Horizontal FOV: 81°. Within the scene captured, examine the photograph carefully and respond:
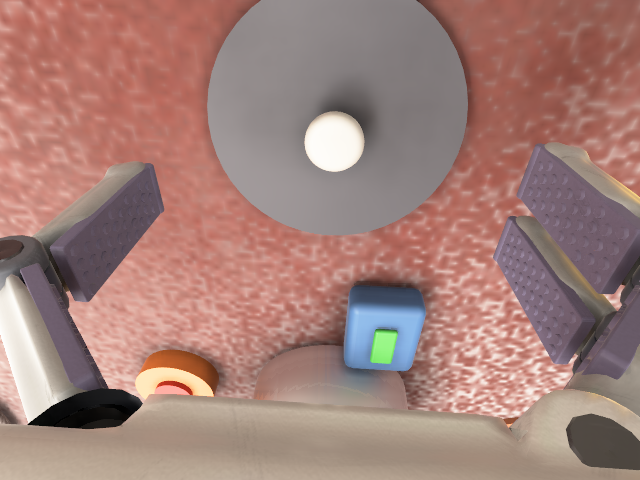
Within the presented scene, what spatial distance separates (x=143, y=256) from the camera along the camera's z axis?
9.24 inches

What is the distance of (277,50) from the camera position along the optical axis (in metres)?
0.159

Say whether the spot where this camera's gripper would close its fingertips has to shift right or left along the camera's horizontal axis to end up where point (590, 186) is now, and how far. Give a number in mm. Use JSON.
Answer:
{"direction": "right", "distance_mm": 61}

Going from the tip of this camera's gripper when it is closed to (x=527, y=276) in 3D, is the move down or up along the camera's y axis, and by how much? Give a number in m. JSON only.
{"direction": "down", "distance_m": 0.026}

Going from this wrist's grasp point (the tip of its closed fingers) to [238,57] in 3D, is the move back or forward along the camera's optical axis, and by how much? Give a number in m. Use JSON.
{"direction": "forward", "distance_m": 0.031}

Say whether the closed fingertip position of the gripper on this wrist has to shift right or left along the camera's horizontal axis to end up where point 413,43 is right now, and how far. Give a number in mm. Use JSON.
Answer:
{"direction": "right", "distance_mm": 34}

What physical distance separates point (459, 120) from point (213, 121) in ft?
0.373

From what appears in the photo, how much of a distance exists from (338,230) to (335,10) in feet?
0.344

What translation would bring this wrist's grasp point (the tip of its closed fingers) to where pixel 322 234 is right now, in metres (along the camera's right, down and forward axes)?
(-0.003, 0.012, 0.082)

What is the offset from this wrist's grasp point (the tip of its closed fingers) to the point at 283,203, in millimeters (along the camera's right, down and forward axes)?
(-24, -4, 72)

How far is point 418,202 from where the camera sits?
197mm

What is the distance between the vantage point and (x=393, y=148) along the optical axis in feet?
0.593

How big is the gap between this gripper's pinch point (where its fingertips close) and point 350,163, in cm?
4.1

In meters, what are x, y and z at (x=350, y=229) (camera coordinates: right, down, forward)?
(0.017, -0.006, 0.209)

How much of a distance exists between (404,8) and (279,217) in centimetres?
11.3

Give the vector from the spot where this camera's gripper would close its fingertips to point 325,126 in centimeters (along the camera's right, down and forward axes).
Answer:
(-0.2, -3.2, 2.7)

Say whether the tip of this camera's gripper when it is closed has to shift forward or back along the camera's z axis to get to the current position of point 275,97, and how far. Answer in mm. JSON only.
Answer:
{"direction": "forward", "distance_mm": 40}

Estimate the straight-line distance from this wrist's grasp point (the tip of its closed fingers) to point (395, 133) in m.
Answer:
0.066

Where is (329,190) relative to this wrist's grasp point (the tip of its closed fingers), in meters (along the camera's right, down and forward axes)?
(0.000, -0.010, 0.066)

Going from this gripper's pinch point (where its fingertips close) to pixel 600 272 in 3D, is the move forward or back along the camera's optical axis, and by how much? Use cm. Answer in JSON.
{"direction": "back", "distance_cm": 4.3}
